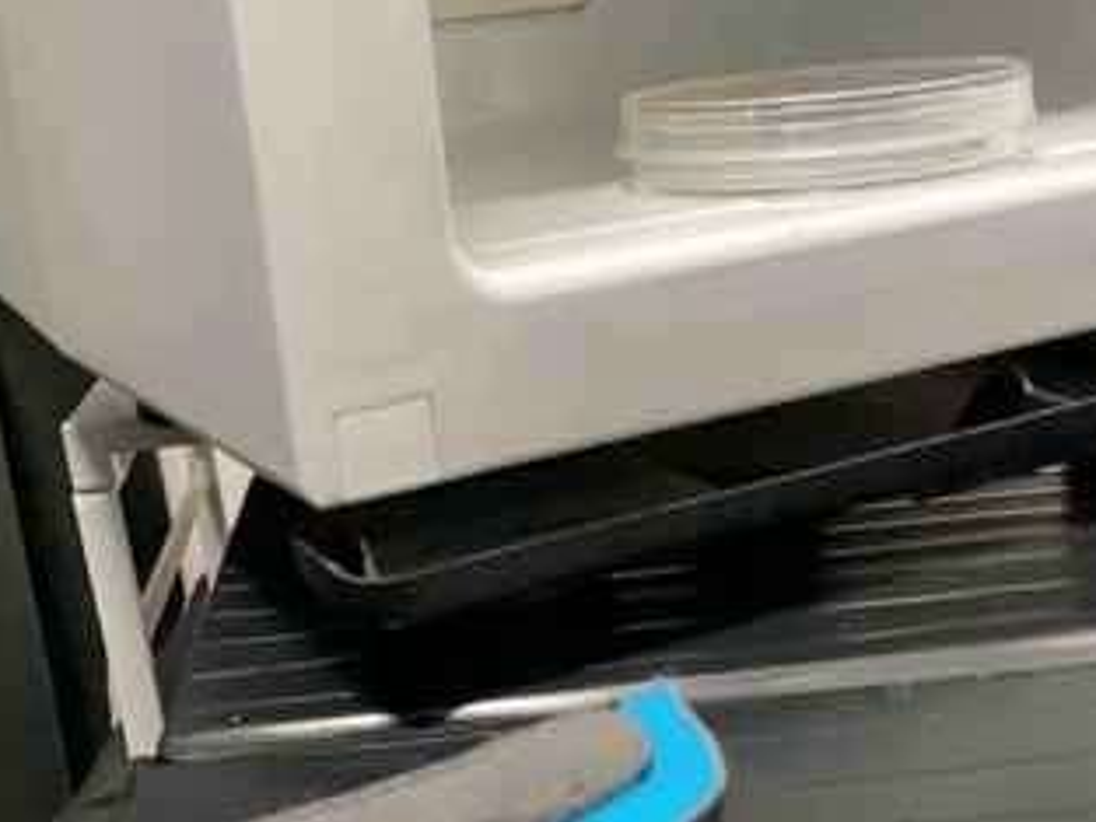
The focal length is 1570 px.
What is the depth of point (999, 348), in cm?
33.0
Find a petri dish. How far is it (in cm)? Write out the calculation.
Pixel: (842, 124)
Endpoints: (620, 146), (1035, 108)
Size in pixels = √((1035 - 620)² + (146 - 108)²) = 417 px
Physical size ≈ 9.0 cm
Depth = focal length × physical size / size in pixels = 1570 × 9.0 / 417 = 33.9 cm
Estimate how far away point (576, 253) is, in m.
0.297
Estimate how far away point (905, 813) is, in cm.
22.7
